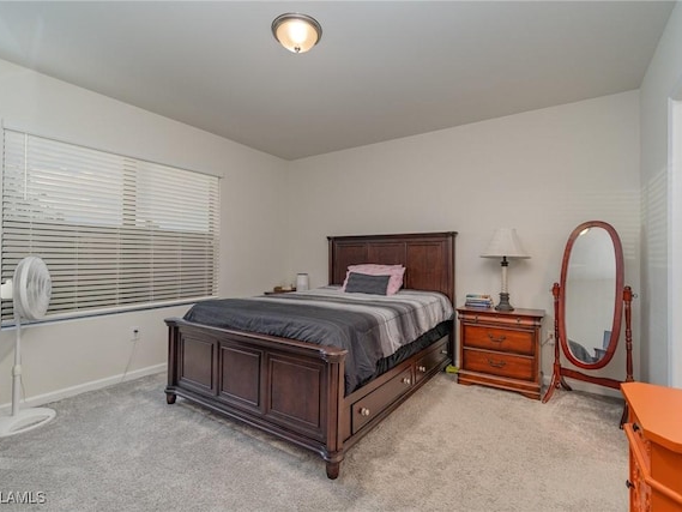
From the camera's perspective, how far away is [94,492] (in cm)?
171

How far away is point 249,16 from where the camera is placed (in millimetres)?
2053

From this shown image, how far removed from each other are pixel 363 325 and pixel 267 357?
64 cm

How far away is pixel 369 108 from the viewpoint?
10.8ft

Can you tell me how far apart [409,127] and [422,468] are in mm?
3260

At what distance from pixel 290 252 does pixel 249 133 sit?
1.81 metres

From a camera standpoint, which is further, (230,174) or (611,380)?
(230,174)

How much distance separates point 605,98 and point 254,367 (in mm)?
3715

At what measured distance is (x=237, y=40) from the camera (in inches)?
89.5

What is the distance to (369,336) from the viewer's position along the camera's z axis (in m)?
2.17

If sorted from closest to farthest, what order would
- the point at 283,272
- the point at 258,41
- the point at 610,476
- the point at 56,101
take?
the point at 610,476 → the point at 258,41 → the point at 56,101 → the point at 283,272

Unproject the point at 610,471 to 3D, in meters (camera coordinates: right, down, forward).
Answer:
(1.50, 1.20, 1.84)

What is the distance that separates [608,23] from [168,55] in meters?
2.95

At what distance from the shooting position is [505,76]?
266 centimetres

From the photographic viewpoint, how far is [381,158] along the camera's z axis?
168 inches

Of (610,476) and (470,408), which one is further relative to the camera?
(470,408)

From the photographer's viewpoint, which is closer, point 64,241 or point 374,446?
point 374,446

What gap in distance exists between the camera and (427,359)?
9.96 ft

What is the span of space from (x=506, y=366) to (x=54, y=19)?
418 centimetres

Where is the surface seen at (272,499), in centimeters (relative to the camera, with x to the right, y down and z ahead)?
(-33, 120, 165)

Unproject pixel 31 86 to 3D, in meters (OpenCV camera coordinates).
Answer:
(-2.46, -1.35, 2.71)

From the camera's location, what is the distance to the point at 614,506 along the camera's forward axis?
1576 millimetres

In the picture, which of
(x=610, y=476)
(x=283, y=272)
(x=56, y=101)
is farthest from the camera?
(x=283, y=272)
